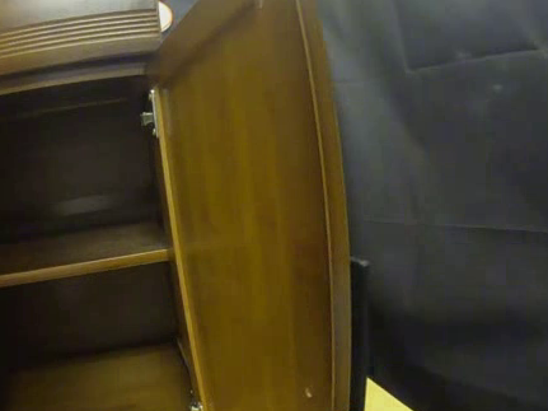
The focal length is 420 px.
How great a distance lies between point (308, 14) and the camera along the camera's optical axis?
0.482 feet

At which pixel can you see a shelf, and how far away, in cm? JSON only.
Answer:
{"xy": [43, 257], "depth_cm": 42.2}

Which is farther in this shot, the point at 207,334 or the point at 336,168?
the point at 207,334

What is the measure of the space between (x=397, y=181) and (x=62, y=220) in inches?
30.51

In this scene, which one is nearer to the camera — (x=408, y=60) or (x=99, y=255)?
(x=99, y=255)

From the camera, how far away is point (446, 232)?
2.943 ft

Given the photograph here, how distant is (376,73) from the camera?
1008 mm

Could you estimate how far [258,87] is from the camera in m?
0.188

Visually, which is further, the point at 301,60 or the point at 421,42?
the point at 421,42

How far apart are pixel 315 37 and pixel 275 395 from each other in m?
0.223

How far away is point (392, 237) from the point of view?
1.026 m

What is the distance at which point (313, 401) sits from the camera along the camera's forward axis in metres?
0.182

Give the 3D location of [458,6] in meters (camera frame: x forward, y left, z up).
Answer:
(0.772, -0.439, 0.527)

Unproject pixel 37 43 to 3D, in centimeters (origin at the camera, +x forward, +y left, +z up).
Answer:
(33.0, 22.9, 19.3)

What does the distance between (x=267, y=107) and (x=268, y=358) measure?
6.31 inches

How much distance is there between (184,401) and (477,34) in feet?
3.217

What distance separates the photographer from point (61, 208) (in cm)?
63.3

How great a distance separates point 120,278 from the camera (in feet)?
2.270
